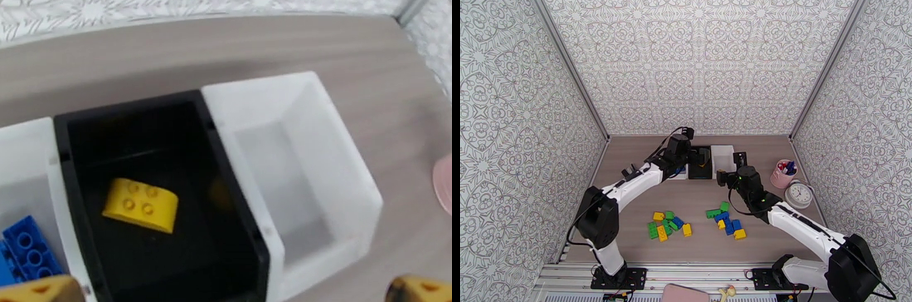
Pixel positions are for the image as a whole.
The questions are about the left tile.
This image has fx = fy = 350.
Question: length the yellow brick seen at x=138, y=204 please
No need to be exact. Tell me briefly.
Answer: That's around 6 centimeters.

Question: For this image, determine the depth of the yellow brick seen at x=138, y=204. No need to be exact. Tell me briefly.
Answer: The depth is 27 centimeters.

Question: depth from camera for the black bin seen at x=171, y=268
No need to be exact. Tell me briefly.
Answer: Roughly 28 centimeters.

